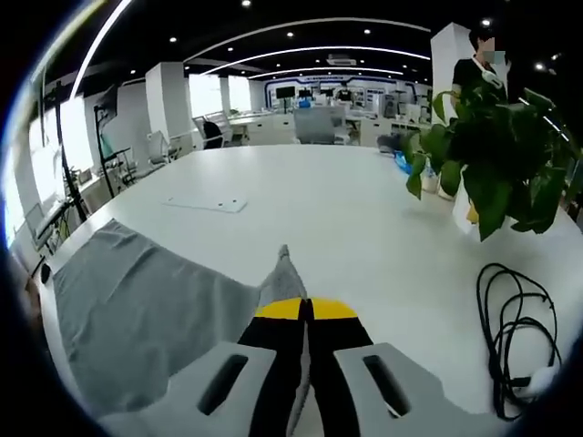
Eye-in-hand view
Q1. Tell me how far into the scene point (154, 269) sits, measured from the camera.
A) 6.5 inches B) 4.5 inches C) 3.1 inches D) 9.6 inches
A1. D

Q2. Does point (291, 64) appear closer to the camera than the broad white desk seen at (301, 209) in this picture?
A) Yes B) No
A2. B

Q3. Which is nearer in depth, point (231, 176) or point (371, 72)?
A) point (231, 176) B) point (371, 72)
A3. A

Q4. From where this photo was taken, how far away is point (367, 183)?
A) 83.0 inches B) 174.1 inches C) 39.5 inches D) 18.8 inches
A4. D

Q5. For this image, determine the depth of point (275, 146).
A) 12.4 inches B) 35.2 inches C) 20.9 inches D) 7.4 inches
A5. B

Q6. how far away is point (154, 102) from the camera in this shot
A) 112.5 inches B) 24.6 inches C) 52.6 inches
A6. A

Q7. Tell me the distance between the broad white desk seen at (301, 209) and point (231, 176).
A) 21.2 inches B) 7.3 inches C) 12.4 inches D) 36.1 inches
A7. C

